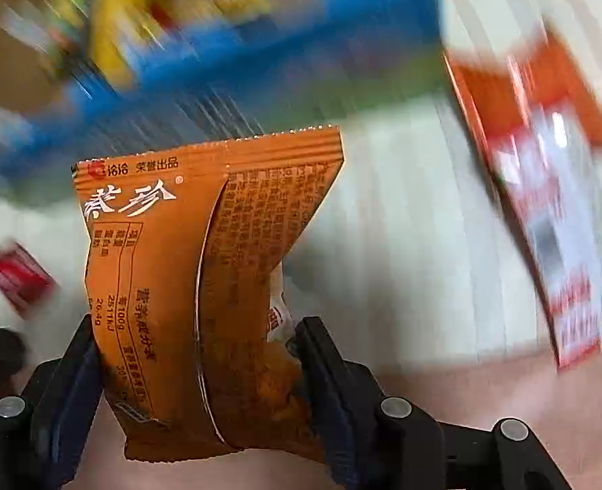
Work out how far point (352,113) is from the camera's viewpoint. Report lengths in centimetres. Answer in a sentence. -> Point (352,113) is at a depth of 22.0 centimeters.
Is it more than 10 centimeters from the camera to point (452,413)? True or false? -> True
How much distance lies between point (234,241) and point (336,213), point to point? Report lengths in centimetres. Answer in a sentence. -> The real-world distance between point (234,241) and point (336,213) is approximately 14.2 centimeters.
